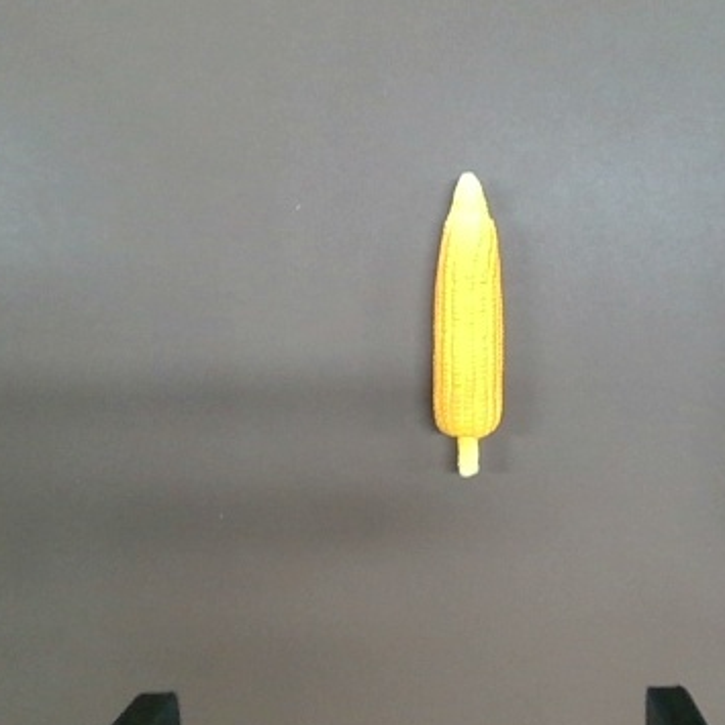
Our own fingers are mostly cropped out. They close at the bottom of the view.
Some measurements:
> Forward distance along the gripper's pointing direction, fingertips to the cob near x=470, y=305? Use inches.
approximately 15.1 in
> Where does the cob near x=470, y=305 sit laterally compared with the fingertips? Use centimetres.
right 1.6 cm
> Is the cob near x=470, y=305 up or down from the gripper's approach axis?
up
